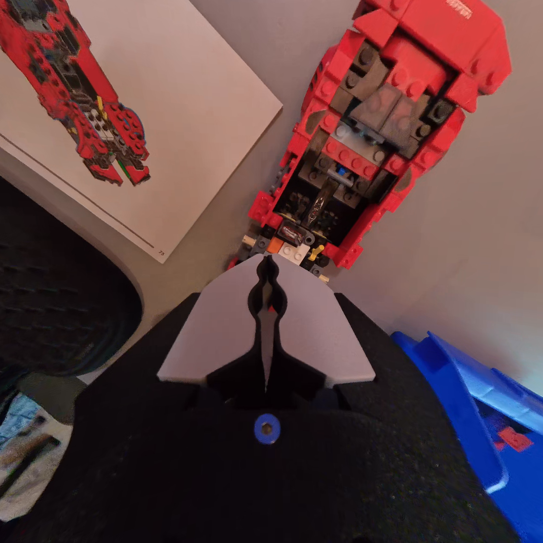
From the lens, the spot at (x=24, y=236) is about 142 mm away.
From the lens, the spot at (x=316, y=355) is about 70 mm away.
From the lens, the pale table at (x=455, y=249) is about 156 mm away.
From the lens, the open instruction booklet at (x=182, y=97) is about 125 mm away.
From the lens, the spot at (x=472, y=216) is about 147 mm away.
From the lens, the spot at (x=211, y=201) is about 147 mm away.
